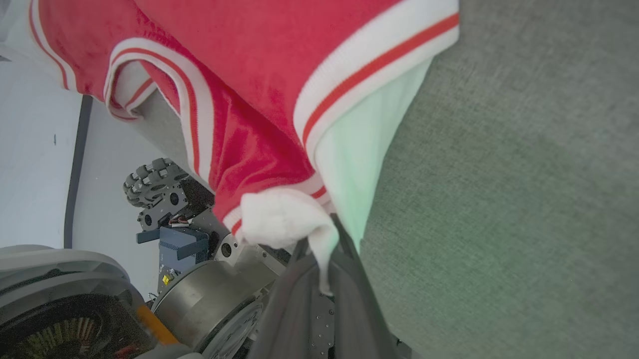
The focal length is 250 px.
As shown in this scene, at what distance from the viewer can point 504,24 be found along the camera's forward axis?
0.078 m

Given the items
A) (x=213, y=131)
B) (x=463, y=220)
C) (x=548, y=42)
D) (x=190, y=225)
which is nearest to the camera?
(x=548, y=42)

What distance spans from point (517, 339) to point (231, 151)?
0.147 m

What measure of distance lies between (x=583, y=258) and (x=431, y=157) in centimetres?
6.2

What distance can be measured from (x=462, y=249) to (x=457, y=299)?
2.3cm

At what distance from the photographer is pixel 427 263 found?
0.352ft

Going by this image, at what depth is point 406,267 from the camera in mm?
112

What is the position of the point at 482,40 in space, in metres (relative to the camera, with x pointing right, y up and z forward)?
(0.056, 0.047, 0.082)

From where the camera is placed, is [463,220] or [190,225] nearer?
[463,220]

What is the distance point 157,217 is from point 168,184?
0.105 metres

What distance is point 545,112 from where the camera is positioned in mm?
79

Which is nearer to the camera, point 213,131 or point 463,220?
point 463,220

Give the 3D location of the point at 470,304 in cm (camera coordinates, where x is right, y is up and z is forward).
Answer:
(6.4, -5.3, 10.2)

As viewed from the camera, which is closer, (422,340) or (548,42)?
(548,42)

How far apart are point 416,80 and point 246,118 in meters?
0.076

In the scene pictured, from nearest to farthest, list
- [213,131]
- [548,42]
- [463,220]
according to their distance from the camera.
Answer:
[548,42] < [463,220] < [213,131]

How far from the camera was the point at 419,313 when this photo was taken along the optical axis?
11.3 cm

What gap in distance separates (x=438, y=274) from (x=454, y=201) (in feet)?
0.111

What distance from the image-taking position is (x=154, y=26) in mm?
136

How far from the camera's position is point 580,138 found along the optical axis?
0.076 meters

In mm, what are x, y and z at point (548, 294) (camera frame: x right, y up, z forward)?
(87, -43, 89)

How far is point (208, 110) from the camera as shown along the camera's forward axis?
0.398ft

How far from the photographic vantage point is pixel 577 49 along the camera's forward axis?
7.2 cm
